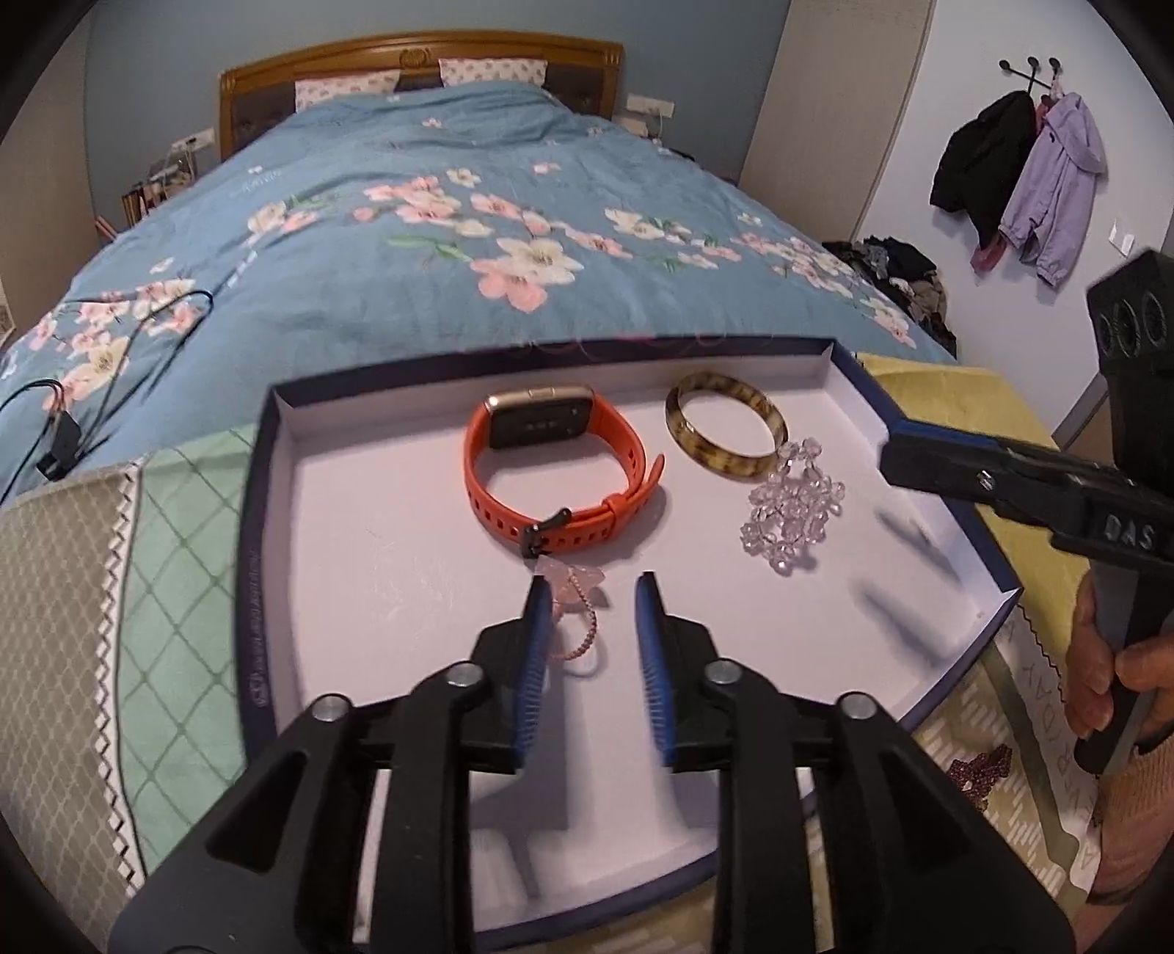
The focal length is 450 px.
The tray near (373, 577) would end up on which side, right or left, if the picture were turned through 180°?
Right

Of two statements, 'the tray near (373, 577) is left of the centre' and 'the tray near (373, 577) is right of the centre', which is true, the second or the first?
The first

